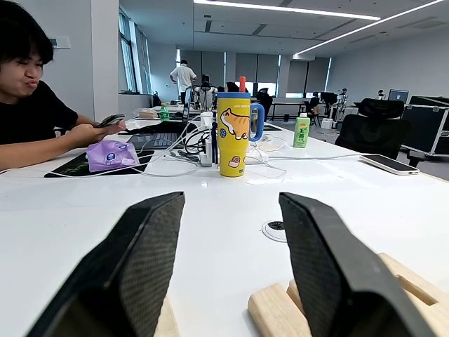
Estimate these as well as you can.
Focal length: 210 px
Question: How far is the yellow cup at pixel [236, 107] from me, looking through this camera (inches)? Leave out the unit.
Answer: 19.8

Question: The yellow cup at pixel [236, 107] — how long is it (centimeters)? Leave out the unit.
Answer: 20.6

